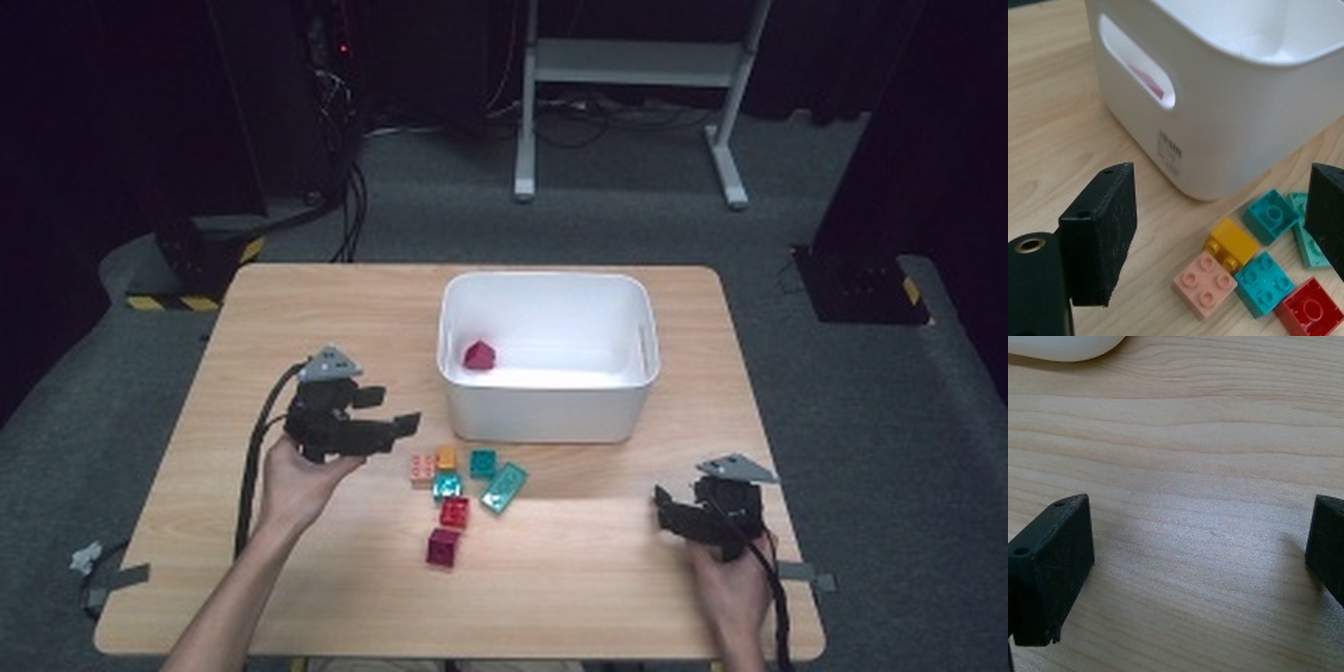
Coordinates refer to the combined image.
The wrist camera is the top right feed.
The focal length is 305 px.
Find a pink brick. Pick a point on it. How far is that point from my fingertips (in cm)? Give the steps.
Where the fingertips would meet: pixel (1219, 188), depth: about 11.4 cm
Pink brick: pixel (1206, 284), depth: about 20.0 cm
Forward = object depth - fingertip depth = 20.0 - 11.4 = 8.6 cm
Right of the fingertips: about -0.1 cm
Down from the fingertips: about 6.9 cm
Total distance = sqrt(forward^2 + right^2 + down^2) = sqrt(8.6^2 + (-0.1)^2 + 6.9^2) = 11.0 cm
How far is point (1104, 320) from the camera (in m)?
0.196
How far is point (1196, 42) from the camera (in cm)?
13.5
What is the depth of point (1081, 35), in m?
0.353
